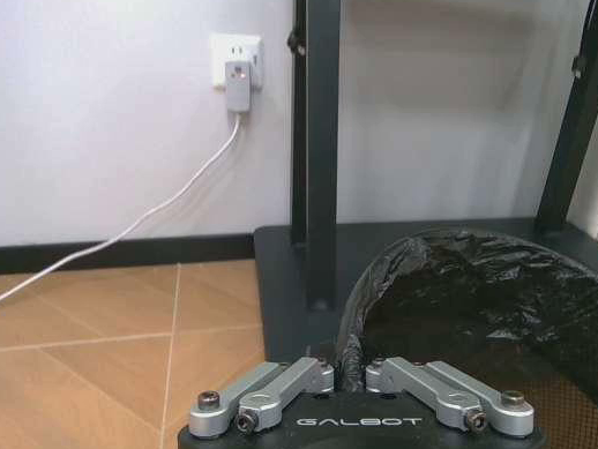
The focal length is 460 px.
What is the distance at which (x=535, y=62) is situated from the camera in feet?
2.967

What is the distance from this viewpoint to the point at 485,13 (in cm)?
85.0

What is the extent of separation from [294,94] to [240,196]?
0.855 feet

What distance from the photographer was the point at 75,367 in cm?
67.3

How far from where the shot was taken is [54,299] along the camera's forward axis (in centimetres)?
82.7

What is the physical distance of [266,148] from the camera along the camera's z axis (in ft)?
2.908

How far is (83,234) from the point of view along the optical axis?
901mm

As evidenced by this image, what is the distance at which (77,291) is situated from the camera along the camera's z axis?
851mm

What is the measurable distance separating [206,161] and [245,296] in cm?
26.7

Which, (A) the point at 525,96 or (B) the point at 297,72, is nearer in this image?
(B) the point at 297,72

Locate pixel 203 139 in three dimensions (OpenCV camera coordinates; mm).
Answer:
(-175, -157, 861)

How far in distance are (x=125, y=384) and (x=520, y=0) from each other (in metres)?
0.948

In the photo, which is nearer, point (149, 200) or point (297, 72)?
point (297, 72)

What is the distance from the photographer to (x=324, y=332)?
620 mm

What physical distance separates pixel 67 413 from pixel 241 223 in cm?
46.7

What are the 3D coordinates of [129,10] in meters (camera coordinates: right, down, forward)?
(-0.270, -0.342, 0.759)
